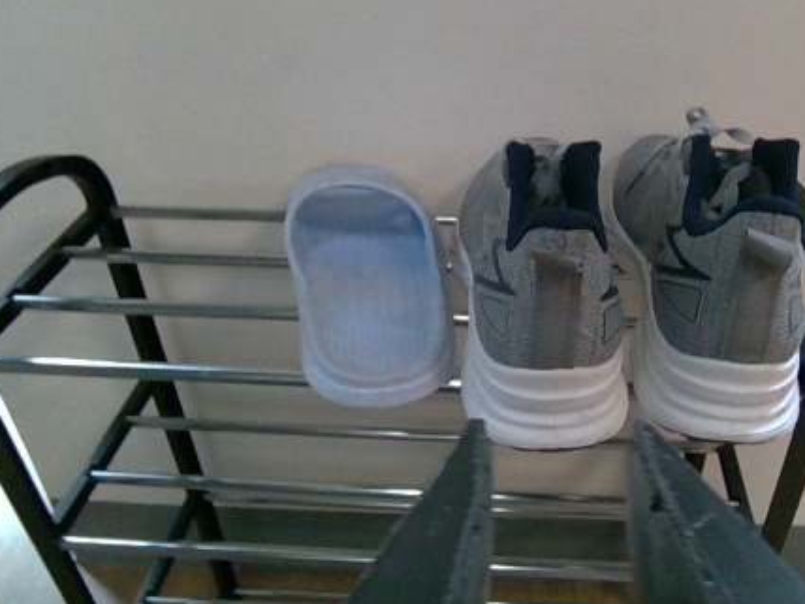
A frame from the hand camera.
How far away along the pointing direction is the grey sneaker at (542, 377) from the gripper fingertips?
approximately 0.179 m
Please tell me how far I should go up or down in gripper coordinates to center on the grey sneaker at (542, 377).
0.128 m down
